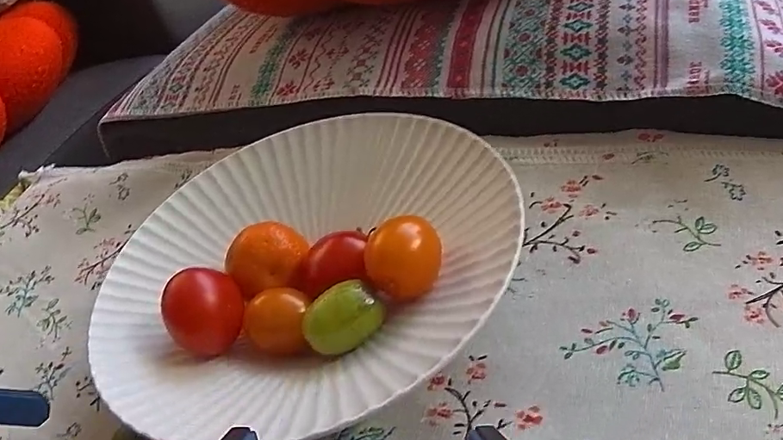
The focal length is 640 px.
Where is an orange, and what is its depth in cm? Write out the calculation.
Pixel: (264, 256)
Endpoints: (245, 296), (281, 223)
Size in pixels = sqrt((281 - 245)**2 + (296 - 223)**2) = 81 px
Physical size ~ 3.9 cm
Distance from the camera = focal length * physical size / size in pixels = 640 * 3.9 / 81 = 30.8 cm
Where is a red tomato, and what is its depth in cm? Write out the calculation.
Pixel: (201, 302)
Endpoints: (202, 268), (202, 356)
Size in pixels = 356 - 268 = 88 px
Physical size ~ 4.0 cm
Distance from the camera = focal length * physical size / size in pixels = 640 * 4.0 / 88 = 29.1 cm
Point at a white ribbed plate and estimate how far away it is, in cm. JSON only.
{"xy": [359, 170], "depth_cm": 34.6}
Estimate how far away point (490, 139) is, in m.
0.365
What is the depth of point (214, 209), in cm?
35.8
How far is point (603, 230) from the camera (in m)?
0.297
